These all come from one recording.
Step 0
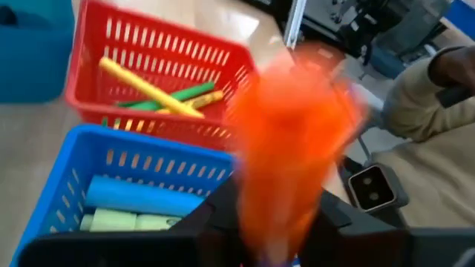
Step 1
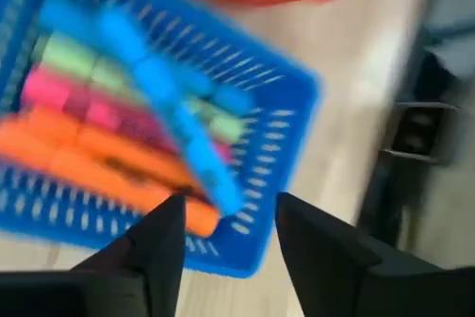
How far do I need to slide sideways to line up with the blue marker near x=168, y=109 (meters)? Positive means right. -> -0.025
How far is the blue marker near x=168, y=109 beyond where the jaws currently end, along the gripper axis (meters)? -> 0.051
